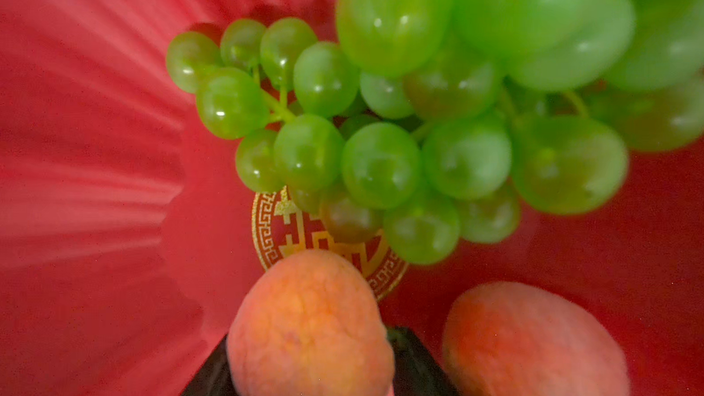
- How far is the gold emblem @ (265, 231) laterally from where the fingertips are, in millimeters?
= 21 to the left
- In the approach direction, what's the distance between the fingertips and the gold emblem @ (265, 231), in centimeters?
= 2.9
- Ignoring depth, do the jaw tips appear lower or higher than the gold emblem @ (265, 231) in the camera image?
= lower
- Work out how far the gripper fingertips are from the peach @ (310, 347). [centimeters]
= 3.6
